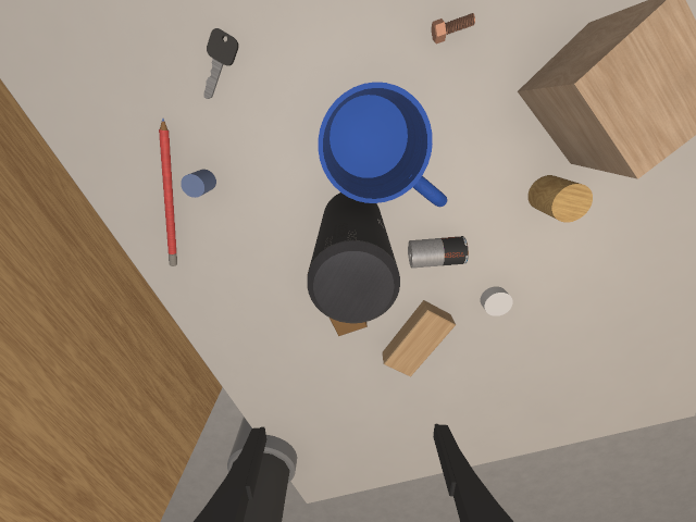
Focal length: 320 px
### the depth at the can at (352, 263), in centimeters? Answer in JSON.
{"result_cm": 17.3}

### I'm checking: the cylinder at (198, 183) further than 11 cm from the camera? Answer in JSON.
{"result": true}

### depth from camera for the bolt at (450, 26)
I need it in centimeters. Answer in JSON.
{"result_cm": 23.2}

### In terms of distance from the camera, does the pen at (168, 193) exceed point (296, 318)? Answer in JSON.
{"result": false}

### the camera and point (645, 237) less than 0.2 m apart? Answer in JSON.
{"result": false}

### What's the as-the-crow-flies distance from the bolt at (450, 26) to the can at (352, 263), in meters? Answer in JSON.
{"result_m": 0.193}

